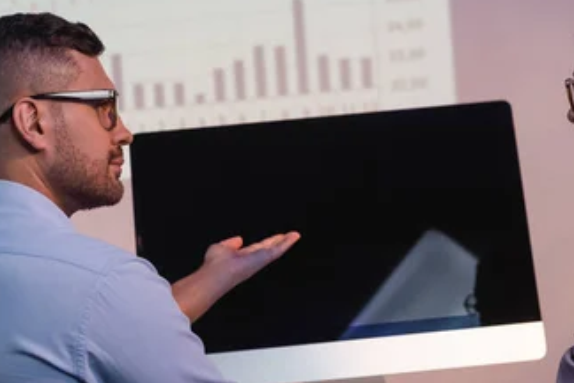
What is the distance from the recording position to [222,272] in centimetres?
210

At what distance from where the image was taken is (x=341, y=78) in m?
3.33

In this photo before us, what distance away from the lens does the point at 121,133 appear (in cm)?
174

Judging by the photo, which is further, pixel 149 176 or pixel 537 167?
pixel 537 167

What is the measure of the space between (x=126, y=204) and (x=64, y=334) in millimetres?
2102

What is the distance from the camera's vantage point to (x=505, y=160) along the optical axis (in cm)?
222

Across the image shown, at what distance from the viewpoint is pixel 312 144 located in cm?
225

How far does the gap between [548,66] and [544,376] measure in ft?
2.79

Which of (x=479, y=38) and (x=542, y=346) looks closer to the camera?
(x=542, y=346)

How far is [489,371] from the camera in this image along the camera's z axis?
11.0 ft

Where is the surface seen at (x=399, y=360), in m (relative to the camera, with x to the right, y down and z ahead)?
(0.20, 0.30, 2.18)

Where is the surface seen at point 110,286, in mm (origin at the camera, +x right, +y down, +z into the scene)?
(-200, 107, 1393)

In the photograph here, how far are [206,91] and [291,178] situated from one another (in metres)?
1.19

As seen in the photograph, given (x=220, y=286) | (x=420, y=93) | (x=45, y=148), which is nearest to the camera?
(x=45, y=148)

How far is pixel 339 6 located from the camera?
10.9ft

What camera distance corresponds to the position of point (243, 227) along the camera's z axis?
7.36 ft

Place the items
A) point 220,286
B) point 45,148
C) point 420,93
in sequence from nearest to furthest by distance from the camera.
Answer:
point 45,148, point 220,286, point 420,93

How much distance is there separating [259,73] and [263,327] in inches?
51.0

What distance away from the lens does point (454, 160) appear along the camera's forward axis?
223cm

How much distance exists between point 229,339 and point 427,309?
14.2 inches

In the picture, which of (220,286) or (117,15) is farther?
(117,15)

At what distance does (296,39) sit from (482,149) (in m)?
1.21

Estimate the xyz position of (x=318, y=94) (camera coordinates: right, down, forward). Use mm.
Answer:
(85, -265, 3348)
